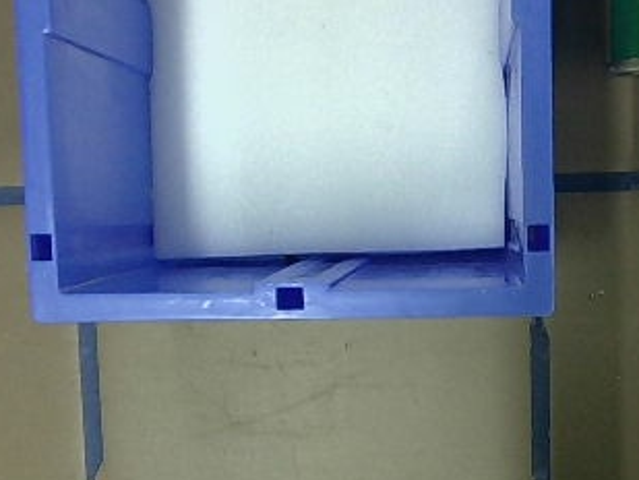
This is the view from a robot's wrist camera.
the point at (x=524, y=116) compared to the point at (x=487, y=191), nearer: the point at (x=524, y=116)
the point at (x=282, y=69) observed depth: 464 millimeters
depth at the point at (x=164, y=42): 472 millimeters
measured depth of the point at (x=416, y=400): 499 millimeters
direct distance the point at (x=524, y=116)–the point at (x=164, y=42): 194 millimeters
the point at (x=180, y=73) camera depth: 471 millimeters
